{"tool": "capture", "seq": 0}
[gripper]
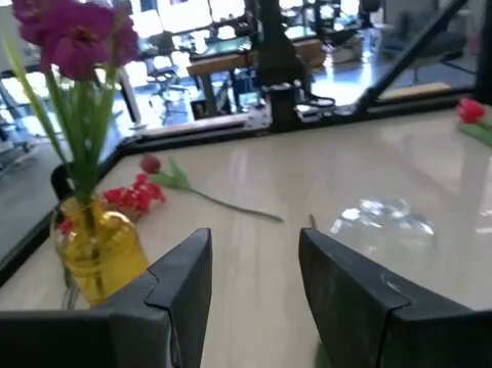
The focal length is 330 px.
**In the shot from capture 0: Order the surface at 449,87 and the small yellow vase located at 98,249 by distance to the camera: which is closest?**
The small yellow vase located at 98,249.

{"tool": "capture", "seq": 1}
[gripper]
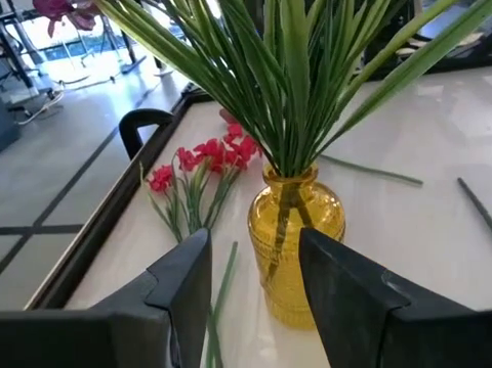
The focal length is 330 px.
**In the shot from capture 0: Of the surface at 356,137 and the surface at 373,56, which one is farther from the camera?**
The surface at 373,56.

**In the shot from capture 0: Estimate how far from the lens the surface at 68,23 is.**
Roughly 0.189 m.

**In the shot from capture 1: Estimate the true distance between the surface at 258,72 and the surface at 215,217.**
Roughly 0.240 m.

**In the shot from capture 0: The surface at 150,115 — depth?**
Roughly 4.043 m.

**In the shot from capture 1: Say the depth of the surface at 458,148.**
Roughly 0.407 m.

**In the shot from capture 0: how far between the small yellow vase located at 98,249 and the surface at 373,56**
Roughly 3.935 m.

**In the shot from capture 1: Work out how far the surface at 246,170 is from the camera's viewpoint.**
Roughly 0.445 m.

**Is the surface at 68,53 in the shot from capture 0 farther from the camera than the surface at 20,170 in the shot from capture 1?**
No.

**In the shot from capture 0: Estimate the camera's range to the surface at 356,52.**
Roughly 3.774 m.

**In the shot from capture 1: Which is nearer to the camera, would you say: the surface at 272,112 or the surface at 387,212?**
The surface at 272,112.

